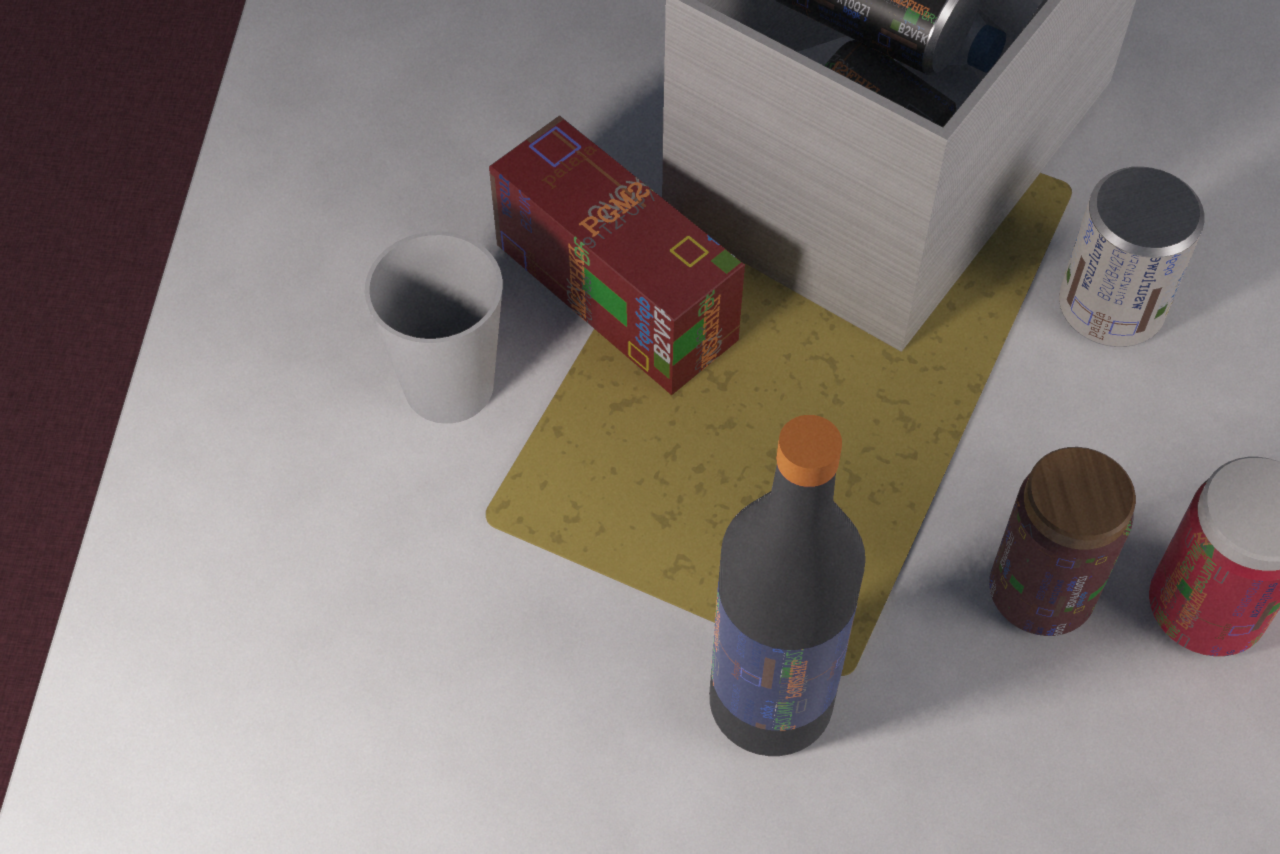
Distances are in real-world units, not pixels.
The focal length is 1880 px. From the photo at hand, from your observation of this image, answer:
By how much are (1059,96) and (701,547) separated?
40.1cm

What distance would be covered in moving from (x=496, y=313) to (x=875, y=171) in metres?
0.250

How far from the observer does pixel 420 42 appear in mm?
1435

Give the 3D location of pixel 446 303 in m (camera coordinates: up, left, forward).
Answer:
(0.082, 0.128, 1.245)

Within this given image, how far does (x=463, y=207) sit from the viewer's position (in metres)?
1.351

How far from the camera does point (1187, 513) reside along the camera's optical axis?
3.622 ft

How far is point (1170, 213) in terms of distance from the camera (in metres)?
1.210

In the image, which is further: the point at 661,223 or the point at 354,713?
the point at 661,223

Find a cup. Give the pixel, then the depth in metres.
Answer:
(436,306), 1.247 metres

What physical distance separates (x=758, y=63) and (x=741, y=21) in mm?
124

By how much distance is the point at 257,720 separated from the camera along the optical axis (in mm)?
1143

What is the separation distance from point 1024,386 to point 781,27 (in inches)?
12.10

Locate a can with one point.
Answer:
[1130, 255]

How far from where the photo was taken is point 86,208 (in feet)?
7.294

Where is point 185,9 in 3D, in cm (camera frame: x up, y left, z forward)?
(53.0, 57.7, 239.2)

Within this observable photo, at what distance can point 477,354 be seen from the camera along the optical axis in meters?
1.187

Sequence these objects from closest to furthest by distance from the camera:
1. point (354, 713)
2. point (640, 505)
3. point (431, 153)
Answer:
1. point (354, 713)
2. point (640, 505)
3. point (431, 153)

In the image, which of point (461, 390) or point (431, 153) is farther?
point (431, 153)

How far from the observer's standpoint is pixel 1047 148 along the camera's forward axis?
4.410 feet
